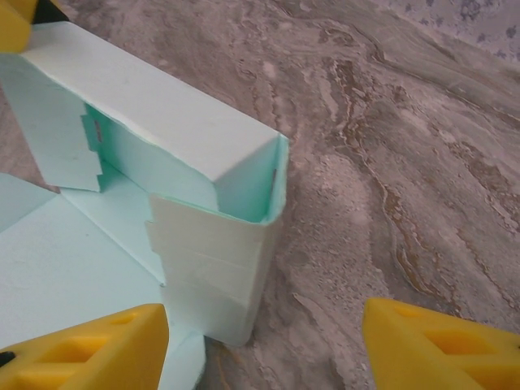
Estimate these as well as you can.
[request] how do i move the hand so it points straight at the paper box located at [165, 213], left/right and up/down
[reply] I'd say 3.4 centimetres to the left and 1.9 centimetres up.
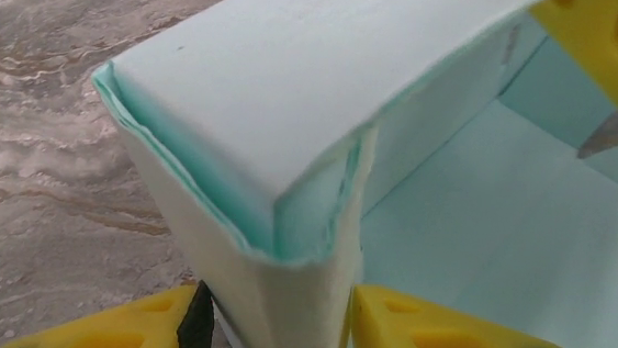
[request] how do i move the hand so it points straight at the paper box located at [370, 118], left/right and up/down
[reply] I'd say 1.2 centimetres to the right and 5.1 centimetres up.
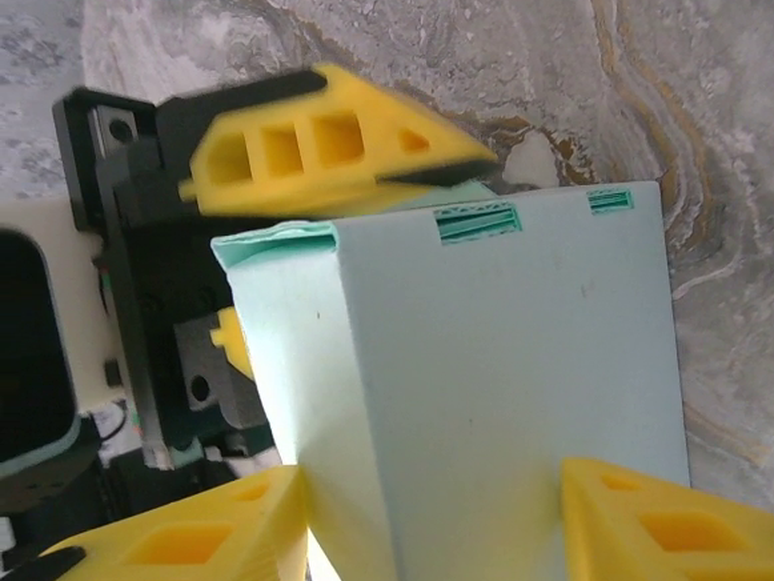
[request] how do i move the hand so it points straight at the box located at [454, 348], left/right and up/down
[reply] I'd say 0.3 centimetres to the right and 3.0 centimetres up.
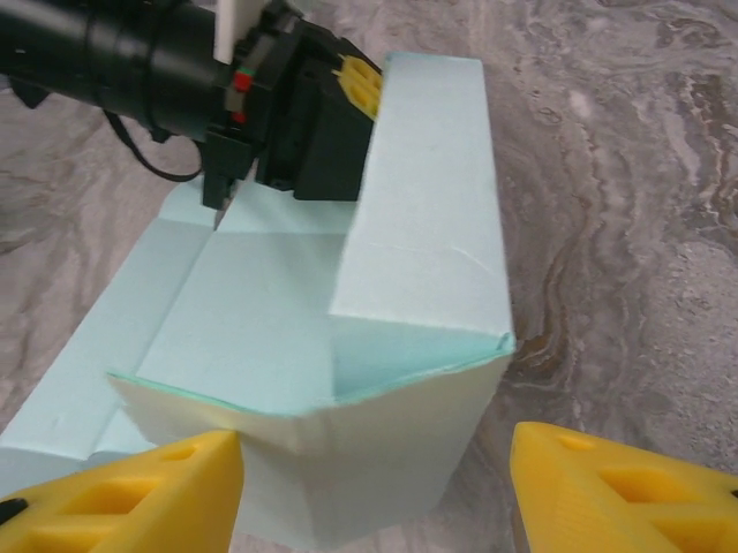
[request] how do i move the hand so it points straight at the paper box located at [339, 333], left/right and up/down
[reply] I'd say 0.8 centimetres to the left and 1.9 centimetres up.
